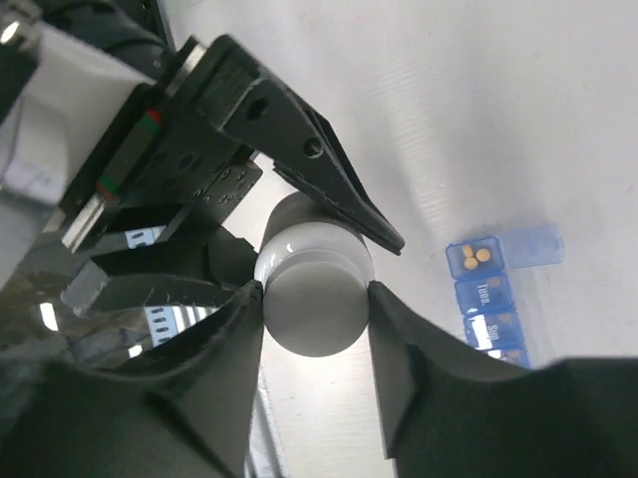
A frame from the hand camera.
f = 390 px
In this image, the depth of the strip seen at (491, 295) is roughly 29.1 centimeters.
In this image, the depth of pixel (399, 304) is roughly 11.5 centimeters.
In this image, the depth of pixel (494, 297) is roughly 29.1 centimeters.
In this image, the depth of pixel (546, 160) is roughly 29.3 centimeters.
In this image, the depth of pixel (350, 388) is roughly 35.7 centimeters.
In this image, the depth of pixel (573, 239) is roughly 29.0 centimeters.
